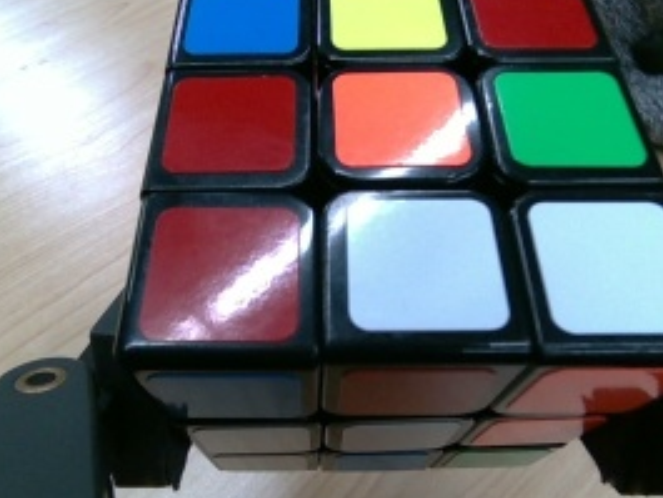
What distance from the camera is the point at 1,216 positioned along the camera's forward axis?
0.689ft

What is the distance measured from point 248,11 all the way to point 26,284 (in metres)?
0.151

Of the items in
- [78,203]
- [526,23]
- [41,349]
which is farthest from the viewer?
[78,203]

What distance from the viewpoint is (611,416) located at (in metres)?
0.079

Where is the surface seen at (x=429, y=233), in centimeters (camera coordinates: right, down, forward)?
(1.1, -0.2, 6.3)

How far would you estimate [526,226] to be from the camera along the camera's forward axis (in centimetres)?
6.4

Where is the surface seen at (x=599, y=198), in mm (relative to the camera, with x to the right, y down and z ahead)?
(32, -6, 66)

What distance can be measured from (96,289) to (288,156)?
0.144 metres

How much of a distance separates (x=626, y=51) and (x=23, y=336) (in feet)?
0.883

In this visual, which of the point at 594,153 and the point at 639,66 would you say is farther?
the point at 639,66

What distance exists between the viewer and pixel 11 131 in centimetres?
24.2

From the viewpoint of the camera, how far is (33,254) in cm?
19.8

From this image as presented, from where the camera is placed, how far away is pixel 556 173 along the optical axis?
0.067 metres

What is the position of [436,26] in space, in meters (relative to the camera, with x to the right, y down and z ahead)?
(0.015, -0.033, 0.082)

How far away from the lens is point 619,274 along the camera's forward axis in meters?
0.061

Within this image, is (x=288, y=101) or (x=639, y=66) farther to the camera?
(x=639, y=66)

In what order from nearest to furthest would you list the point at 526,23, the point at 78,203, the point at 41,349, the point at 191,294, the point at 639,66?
1. the point at 191,294
2. the point at 526,23
3. the point at 41,349
4. the point at 78,203
5. the point at 639,66

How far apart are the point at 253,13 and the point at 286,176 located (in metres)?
0.032

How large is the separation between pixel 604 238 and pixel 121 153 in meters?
0.212

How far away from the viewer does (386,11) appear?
84 mm

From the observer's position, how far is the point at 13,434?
0.061 metres

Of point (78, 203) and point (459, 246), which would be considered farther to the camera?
point (78, 203)
